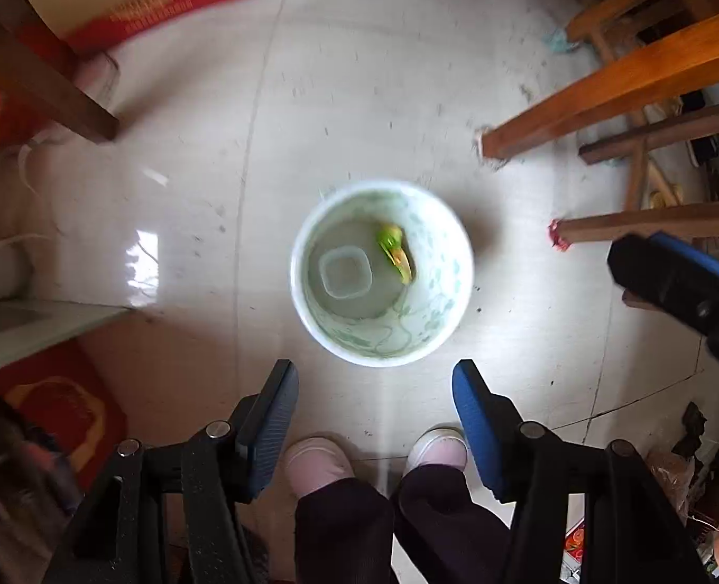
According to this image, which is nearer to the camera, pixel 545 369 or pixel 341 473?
pixel 341 473

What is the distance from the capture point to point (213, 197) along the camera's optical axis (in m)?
0.43

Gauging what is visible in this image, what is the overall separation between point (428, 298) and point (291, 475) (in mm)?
341

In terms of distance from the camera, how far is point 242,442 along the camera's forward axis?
7.4 centimetres

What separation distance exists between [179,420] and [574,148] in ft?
2.96

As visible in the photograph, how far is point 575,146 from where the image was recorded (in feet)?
1.72

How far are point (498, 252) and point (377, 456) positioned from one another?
401 millimetres

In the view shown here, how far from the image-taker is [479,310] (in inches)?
19.90

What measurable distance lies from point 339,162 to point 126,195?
0.34m

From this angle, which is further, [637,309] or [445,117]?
[637,309]

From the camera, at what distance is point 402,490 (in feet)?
1.50

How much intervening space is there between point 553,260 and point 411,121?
14.12 inches

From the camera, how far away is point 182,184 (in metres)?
0.42

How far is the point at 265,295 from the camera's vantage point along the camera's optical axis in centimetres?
45.0

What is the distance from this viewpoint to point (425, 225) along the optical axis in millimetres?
382

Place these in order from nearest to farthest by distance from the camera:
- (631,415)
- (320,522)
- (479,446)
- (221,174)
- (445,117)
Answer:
(479,446)
(320,522)
(221,174)
(445,117)
(631,415)

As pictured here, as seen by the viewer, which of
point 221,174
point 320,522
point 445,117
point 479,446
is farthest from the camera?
point 445,117

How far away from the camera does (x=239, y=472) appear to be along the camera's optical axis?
67mm

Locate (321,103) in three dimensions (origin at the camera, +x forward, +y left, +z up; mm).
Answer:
(441, 62, 291)

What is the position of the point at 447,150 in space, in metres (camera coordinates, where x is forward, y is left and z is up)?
(0.479, -0.141, 0.230)

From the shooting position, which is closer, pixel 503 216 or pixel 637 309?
pixel 503 216

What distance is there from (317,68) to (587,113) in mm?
406

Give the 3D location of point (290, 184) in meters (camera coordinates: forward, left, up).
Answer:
(0.445, 0.101, 0.155)
